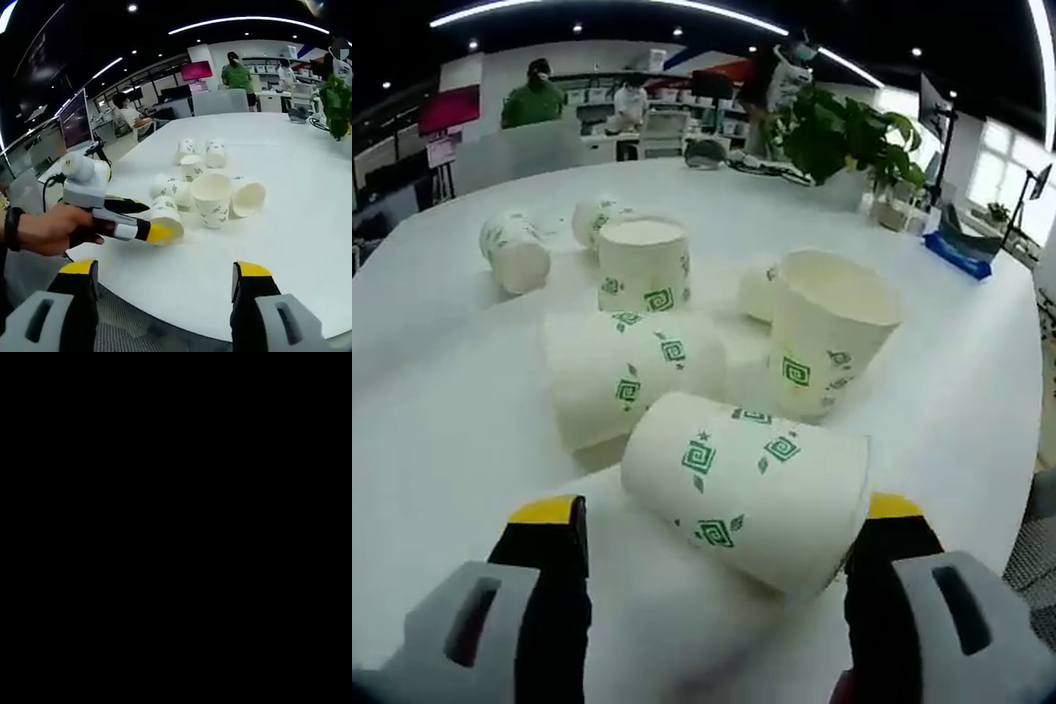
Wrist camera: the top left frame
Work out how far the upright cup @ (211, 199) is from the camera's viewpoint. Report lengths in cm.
Roughly 23 cm from the viewpoint.
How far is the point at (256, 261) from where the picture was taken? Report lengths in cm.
Somewhere near 20 cm.
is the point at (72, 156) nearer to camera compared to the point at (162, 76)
Yes
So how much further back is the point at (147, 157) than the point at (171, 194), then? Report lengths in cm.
It's 36 cm deeper.
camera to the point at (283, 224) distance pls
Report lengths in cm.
It's roughly 23 cm from the lens.
